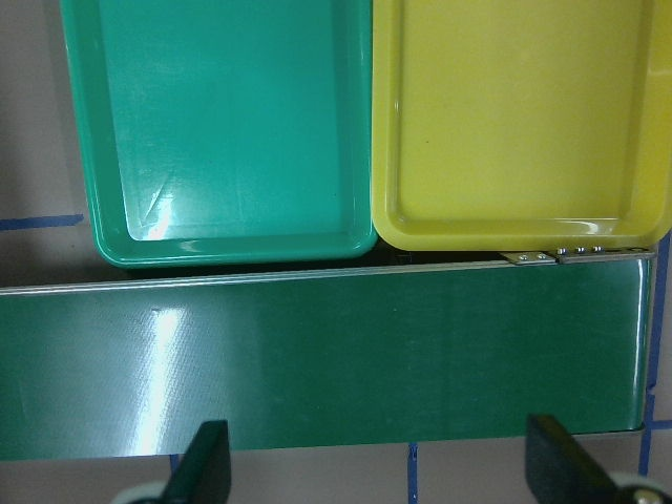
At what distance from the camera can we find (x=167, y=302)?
0.39m

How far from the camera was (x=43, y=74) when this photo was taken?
1.393 ft

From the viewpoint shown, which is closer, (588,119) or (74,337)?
(74,337)

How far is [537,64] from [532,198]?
115 mm

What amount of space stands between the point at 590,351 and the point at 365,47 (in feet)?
1.01

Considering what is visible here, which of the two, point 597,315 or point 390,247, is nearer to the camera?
point 597,315

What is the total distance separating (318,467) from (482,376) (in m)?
0.21

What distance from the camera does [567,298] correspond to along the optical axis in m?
0.39

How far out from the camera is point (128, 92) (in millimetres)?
425

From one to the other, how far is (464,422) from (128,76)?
414 mm

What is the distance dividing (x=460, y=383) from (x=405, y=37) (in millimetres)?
295

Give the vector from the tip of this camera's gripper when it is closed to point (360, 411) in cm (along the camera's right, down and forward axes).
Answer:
(0.7, 7.6, 25.1)

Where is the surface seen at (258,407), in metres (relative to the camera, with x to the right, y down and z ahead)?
(-0.067, 0.131, 0.411)

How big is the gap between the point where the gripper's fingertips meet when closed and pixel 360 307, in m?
0.23

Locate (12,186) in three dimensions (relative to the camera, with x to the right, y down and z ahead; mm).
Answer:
(-298, -60, 444)

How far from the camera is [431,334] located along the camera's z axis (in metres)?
0.40

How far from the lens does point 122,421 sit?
0.41 m

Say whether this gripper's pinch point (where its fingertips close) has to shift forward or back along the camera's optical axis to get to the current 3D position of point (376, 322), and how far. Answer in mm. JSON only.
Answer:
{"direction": "forward", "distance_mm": 235}

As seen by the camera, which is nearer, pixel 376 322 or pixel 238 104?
pixel 376 322

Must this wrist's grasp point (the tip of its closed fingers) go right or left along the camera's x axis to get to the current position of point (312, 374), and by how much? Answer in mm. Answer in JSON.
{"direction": "left", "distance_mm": 33}

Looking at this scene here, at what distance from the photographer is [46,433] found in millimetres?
417

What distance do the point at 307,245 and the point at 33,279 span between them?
10.43 inches

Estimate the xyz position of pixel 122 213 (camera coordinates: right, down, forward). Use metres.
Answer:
(-0.196, -0.035, 0.443)

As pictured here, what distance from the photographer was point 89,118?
16.29 inches

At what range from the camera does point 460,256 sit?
434 mm
